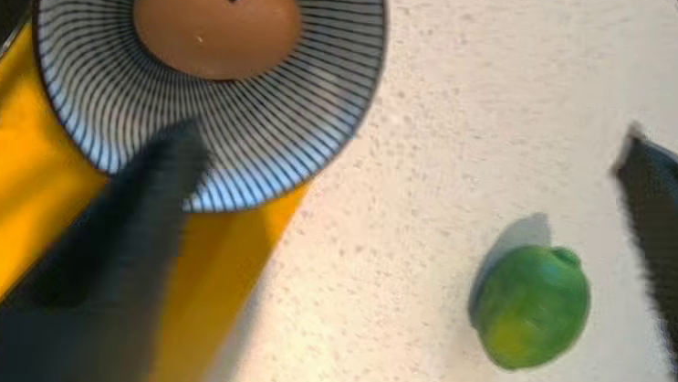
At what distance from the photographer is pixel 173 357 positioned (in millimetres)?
254

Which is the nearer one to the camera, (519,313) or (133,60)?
(133,60)

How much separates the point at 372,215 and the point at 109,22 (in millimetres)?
176

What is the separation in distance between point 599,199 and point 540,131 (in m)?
0.096

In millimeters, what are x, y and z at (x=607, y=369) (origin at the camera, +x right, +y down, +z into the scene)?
(245, 163, 526)

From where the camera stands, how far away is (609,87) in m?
0.384

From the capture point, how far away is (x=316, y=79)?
0.717 feet

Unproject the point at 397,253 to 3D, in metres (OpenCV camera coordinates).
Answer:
(0.034, 0.037, 0.343)

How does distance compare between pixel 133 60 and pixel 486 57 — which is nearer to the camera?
pixel 133 60

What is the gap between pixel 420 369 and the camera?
0.395 meters

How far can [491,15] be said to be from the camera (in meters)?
0.310

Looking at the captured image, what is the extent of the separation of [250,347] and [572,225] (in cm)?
24.7

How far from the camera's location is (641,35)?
381 millimetres

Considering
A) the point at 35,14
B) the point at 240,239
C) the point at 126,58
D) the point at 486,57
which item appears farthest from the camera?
the point at 486,57

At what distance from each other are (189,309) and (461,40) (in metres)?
0.191

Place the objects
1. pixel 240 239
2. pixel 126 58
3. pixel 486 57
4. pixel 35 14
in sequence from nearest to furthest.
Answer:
pixel 35 14 → pixel 126 58 → pixel 240 239 → pixel 486 57

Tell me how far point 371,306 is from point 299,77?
173mm

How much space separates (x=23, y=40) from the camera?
20.6cm

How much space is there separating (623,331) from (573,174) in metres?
0.203

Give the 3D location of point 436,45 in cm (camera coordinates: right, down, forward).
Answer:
(5.1, -7.5, 30.0)

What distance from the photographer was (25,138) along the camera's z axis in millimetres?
219

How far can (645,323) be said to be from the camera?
53.0 cm
